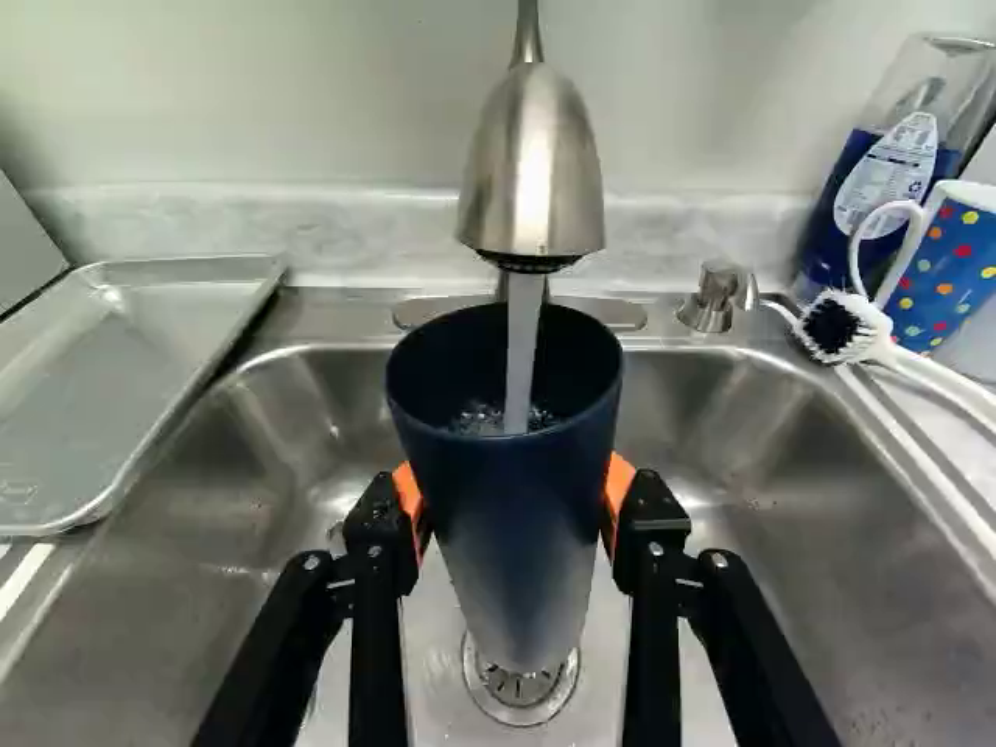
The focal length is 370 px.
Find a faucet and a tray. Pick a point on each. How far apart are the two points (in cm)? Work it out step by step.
Faucet: at (718, 287), depth ≈ 35.7 cm
Tray: at (112, 349), depth ≈ 33.2 cm
Offset in the image plane ≈ 56.7 cm
Depth offset = 35.7 - 33.2 = 2.5 cm
Total distance = sqrt(offset in the image plane^2 + depth offset^2) = sqrt(56.7^2 + 2.5^2) = 56.8 cm
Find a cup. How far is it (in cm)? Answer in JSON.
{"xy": [928, 260], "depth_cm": 30.1}
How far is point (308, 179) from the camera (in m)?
0.386
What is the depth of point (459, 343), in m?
0.150
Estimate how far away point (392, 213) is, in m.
0.392
